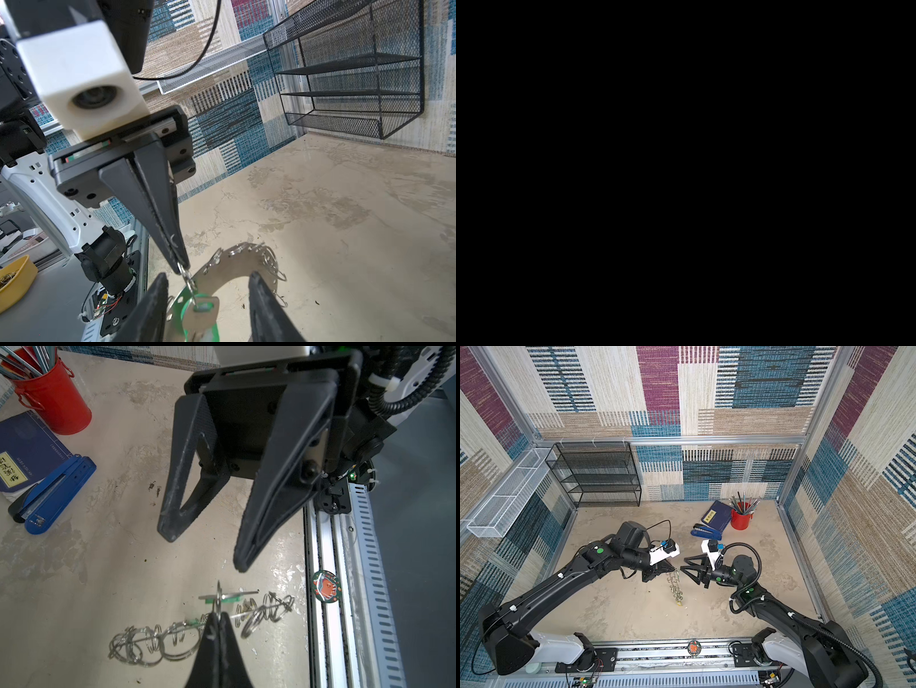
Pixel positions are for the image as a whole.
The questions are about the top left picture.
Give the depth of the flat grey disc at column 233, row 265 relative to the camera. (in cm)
approx. 14.4 centimetres
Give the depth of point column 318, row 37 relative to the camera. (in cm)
approx. 63.1 centimetres
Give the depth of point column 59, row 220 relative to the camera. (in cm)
approx. 33.1 centimetres
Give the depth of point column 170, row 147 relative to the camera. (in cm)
approx. 15.9 centimetres
